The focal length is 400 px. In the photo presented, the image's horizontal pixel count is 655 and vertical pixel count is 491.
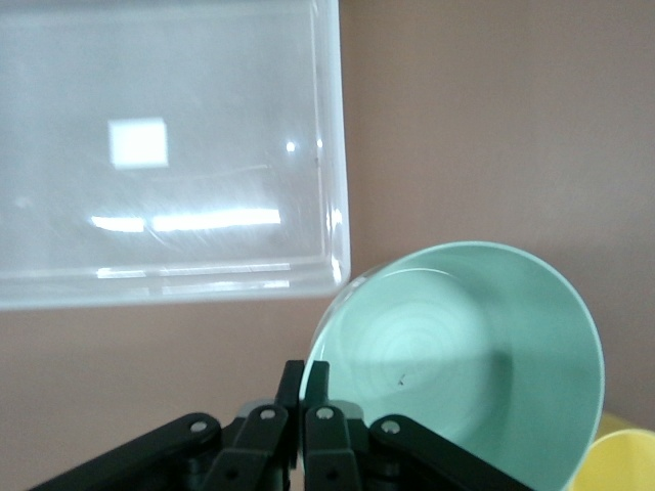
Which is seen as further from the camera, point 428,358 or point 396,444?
point 428,358

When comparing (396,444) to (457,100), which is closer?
(396,444)

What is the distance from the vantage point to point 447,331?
19.1cm

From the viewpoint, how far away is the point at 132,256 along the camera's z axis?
0.326 meters

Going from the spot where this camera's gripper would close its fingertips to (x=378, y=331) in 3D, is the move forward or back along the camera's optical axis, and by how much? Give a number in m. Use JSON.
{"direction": "forward", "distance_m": 0.028}

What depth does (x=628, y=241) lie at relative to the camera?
32.7 cm

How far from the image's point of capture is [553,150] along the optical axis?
32.5 centimetres

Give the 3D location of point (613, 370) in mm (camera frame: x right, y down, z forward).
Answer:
(237, 101, 329)

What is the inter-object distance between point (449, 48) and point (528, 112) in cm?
8.3

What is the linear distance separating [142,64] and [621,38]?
15.48 inches

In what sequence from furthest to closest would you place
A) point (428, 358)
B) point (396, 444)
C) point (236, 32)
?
point (236, 32) → point (428, 358) → point (396, 444)

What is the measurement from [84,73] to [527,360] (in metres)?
0.378

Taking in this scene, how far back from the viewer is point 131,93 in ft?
1.059

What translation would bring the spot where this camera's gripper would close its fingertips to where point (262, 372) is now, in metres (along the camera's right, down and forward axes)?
(-0.046, 0.040, 0.165)

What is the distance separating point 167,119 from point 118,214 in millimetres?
88

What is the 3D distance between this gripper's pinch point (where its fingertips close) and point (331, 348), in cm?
3.2

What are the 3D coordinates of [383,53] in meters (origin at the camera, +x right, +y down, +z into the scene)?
(0.043, -0.161, 0.323)

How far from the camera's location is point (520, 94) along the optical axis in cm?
32.4

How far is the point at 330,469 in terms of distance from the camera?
87 millimetres

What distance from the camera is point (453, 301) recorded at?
189 millimetres

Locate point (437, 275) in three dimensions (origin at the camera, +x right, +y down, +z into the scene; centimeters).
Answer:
(5.1, 1.2, 18.8)

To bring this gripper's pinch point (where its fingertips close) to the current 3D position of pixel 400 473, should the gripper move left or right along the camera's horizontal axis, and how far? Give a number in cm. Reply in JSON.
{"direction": "right", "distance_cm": 2.9}

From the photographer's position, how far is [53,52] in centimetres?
32.2

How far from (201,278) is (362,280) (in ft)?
0.636

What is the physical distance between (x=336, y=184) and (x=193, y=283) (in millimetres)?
142

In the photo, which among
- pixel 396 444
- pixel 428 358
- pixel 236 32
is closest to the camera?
pixel 396 444

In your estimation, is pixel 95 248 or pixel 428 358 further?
pixel 95 248
